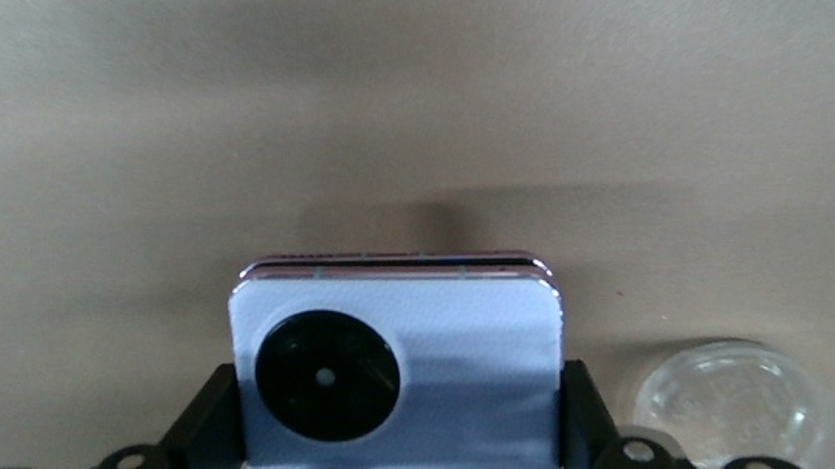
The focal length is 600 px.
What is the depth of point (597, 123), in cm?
17.6
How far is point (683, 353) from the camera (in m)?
0.20
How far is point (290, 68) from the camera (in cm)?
17.7
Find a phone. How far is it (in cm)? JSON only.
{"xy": [398, 375], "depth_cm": 12.6}
